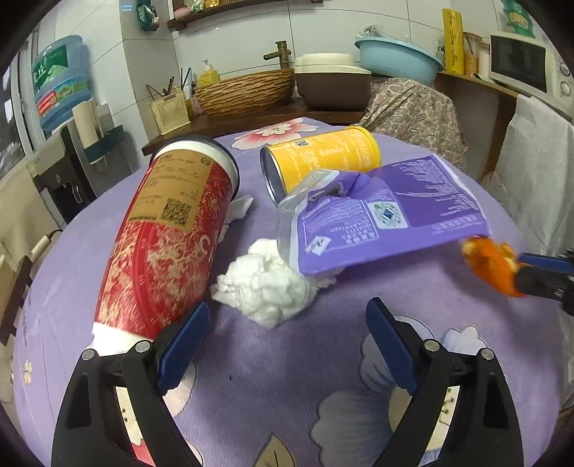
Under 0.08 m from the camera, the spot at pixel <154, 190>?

No

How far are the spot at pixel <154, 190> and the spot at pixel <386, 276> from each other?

About 0.179 m

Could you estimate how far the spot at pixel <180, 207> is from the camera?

About 0.124 m

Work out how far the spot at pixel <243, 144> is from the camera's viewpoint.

About 0.343 m

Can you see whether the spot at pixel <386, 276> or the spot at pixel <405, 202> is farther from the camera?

The spot at pixel <386, 276>

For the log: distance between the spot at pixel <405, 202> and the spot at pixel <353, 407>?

About 0.130 m

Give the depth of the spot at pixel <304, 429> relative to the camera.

About 0.090 m

